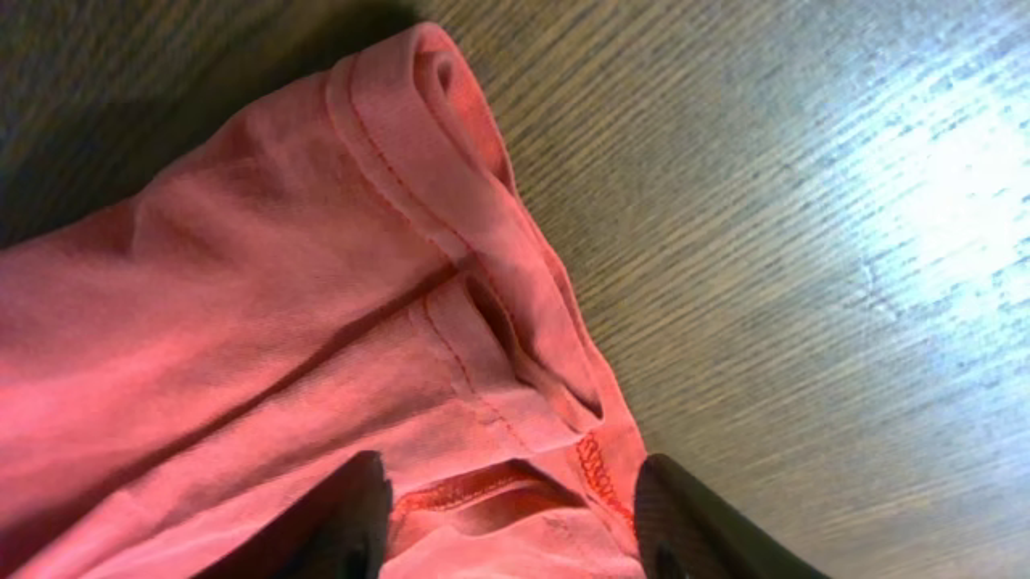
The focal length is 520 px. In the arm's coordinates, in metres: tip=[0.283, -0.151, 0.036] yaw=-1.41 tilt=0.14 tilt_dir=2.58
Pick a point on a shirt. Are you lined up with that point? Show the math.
Shirt: at (467, 322)
Going straight down, the gripper lands at: (522, 369)
Offset right in the image ≈ -0.013 m
Offset up in the image ≈ 0.011 m
Image right, in the arm's axes = (cos(yaw), sin(yaw)) = (cos(-1.41), sin(-1.41)) = (0.160, -0.987)
Image up, in the arm's axes = (-sin(yaw), cos(yaw)) = (0.987, 0.160)
Move = offset right * image right + offset up * image up = -0.013 * (0.160, -0.987) + 0.011 * (0.987, 0.160) = (0.009, 0.015) m
New position = tip + move = (0.283, -0.151) + (0.009, 0.015) = (0.292, -0.136) m
Length of the move = sqrt(0.009^2 + 0.015^2) = 0.017 m
Lined up (within 0.02 m)? 0.017 < 0.02, so yes
